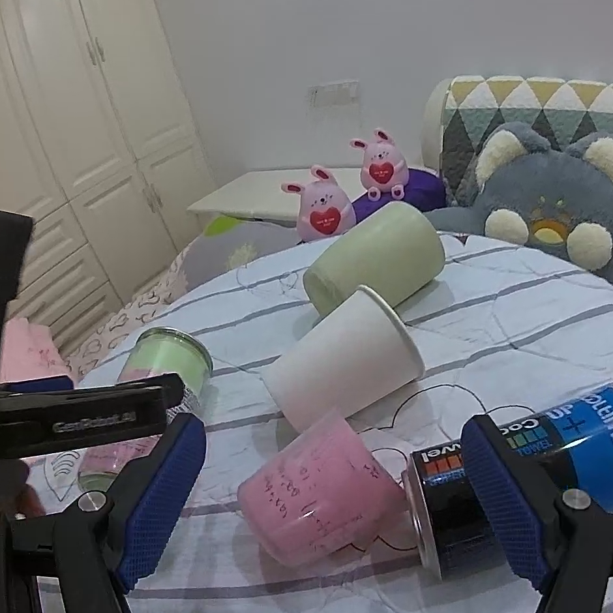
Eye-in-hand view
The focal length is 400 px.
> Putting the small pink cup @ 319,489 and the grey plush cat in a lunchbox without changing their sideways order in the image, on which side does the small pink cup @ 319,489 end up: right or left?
left
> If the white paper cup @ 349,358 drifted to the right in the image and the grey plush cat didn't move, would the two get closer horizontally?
yes
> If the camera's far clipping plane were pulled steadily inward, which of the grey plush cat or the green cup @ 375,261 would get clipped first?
the grey plush cat
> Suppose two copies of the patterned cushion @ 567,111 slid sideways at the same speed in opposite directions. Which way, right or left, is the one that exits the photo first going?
right
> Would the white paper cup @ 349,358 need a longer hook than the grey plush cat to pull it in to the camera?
no
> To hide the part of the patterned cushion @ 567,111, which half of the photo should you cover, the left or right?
right
